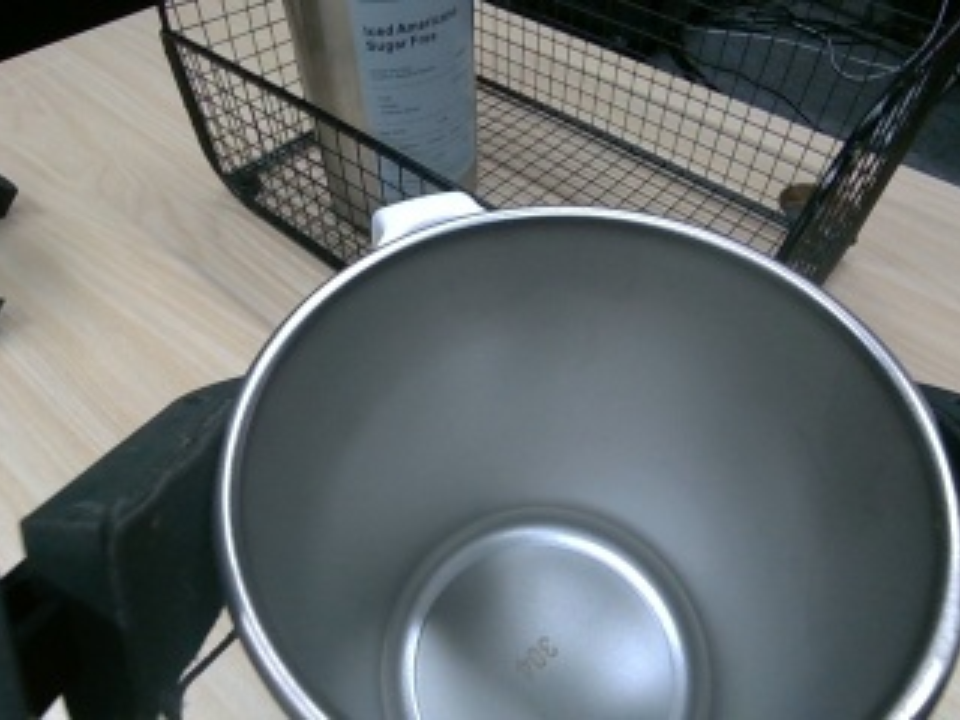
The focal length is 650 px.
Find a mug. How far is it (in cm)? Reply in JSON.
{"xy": [595, 496], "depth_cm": 11.0}
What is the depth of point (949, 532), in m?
0.066
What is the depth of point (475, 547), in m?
0.110
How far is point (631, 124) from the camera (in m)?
0.459
